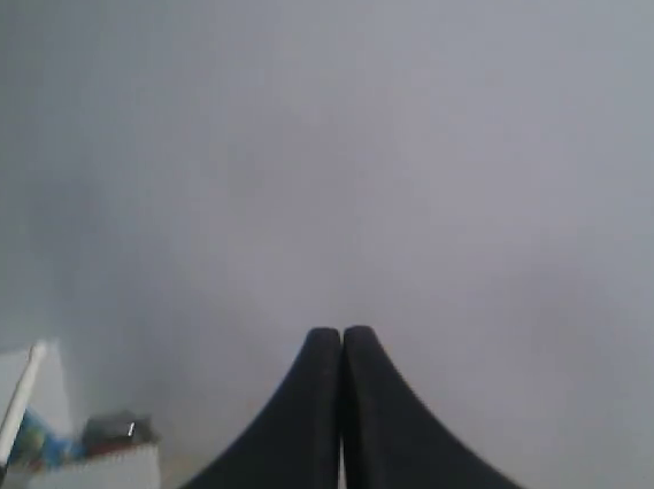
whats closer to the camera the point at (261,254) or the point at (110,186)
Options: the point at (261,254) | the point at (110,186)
the point at (261,254)

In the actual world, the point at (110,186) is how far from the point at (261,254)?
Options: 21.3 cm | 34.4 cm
34.4 cm

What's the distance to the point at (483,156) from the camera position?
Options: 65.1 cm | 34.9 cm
65.1 cm

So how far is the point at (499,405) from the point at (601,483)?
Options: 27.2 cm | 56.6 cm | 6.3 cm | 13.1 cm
13.1 cm

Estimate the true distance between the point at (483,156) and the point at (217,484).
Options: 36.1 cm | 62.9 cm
62.9 cm

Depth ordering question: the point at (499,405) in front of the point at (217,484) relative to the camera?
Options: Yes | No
No

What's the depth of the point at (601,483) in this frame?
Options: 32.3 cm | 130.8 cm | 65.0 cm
65.0 cm

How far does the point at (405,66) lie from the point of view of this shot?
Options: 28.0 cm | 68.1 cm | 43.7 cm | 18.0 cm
68.1 cm

